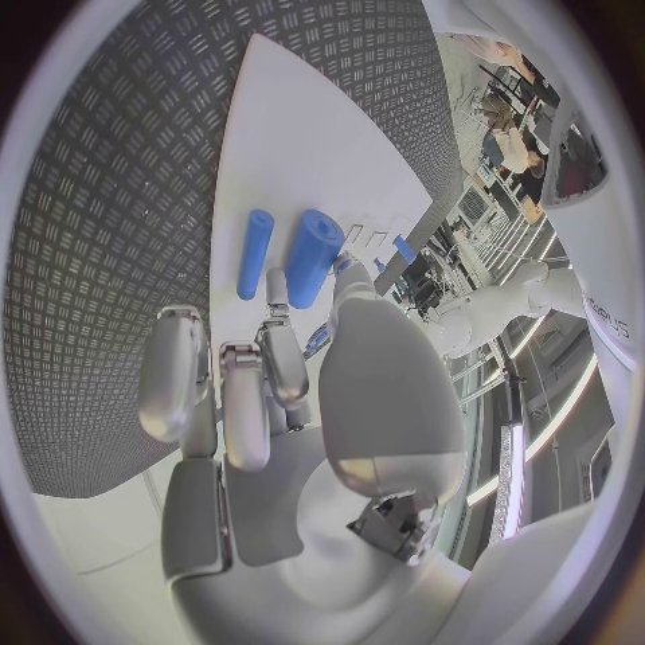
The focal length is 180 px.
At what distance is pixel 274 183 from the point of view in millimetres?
90

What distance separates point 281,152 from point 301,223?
1.62 inches

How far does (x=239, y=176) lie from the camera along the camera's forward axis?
7.4 cm

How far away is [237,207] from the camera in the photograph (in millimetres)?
86

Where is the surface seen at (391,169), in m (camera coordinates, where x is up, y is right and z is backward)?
(0.119, 0.074, -0.145)

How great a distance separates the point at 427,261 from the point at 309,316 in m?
1.652

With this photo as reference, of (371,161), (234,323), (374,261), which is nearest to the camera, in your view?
(371,161)

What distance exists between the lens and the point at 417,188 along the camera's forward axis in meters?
0.209

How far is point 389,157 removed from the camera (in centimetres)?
13.0

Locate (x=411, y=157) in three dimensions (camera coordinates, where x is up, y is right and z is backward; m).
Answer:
(0.144, 0.105, -0.152)

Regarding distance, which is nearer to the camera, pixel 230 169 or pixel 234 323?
pixel 230 169

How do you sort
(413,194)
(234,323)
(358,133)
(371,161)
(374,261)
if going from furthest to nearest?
(374,261)
(413,194)
(234,323)
(371,161)
(358,133)

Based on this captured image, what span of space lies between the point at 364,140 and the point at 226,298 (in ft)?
0.459

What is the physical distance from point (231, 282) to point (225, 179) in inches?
2.46

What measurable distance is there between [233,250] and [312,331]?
249 mm

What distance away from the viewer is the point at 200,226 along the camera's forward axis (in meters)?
0.081

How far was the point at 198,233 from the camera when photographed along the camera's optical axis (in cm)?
8.2

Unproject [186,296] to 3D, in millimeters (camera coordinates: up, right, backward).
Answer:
(14, -88, -103)

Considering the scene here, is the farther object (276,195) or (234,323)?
(234,323)

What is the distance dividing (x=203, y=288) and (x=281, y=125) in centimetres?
9.5

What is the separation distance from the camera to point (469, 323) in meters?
0.314

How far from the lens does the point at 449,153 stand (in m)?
0.191

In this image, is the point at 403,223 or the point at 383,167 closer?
the point at 383,167
